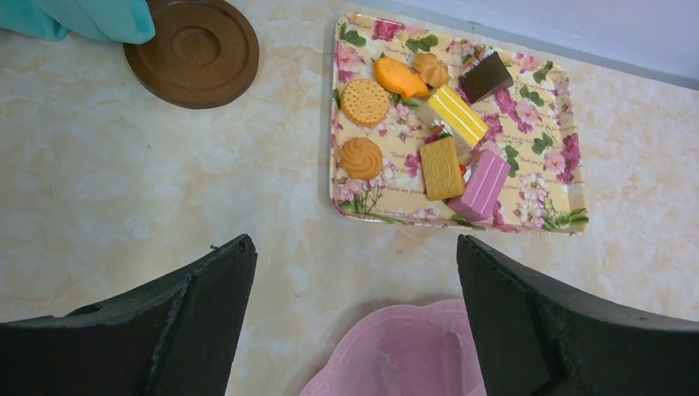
As seen in the photo, from the yellow cake slice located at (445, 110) the gripper is off to the left.
Seen from the camera, the offset of the yellow cake slice located at (445, 110) from the swirl cookie located at (360, 154) is 83 millimeters right, 45 millimeters up and 21 millimeters forward.
